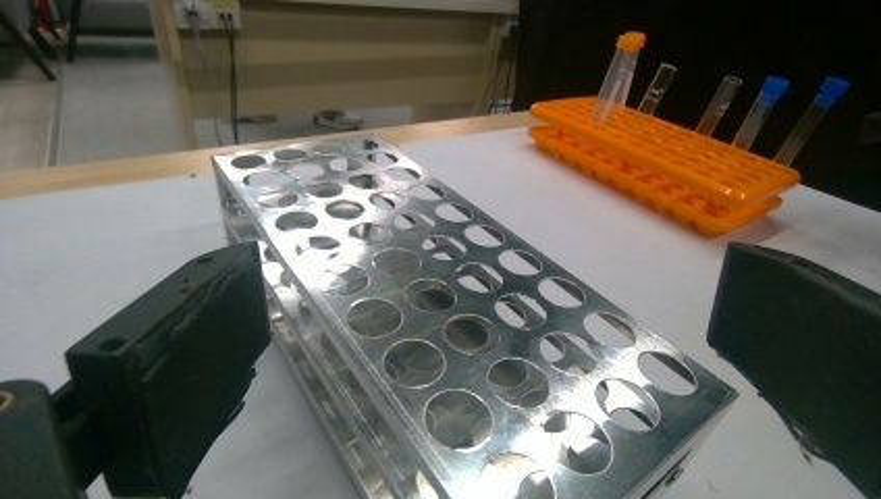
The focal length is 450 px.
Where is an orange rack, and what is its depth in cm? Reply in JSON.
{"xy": [705, 181], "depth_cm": 37.2}
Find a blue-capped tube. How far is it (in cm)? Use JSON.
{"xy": [834, 88], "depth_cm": 38.2}
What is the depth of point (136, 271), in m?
0.26
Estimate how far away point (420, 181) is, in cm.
24.5
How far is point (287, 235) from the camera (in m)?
0.19
